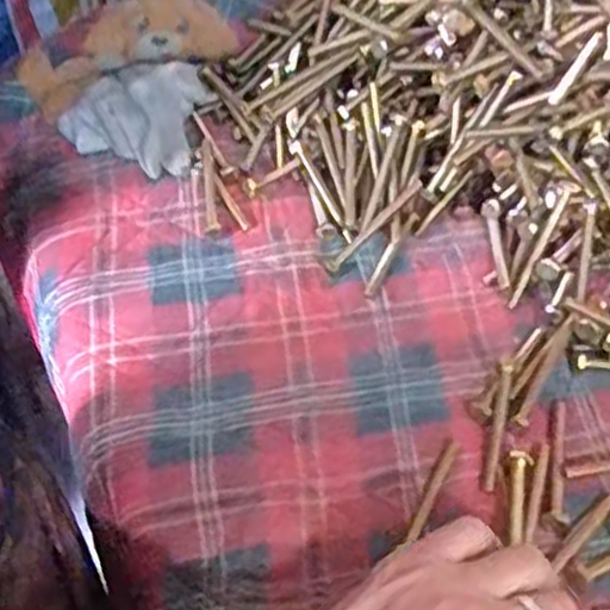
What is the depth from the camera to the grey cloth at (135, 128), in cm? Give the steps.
Opposite edges: (57, 125), (213, 96)
Physical size across the line of sight ≈ 11.8 cm
Size in the image = √((213 − 57)² + (125 − 96)²) = 159 px
Focal length ≈ 860 px
Depth = focal length × physical size / size in the image = 860 × 11.8 / 159 = 63.8 cm
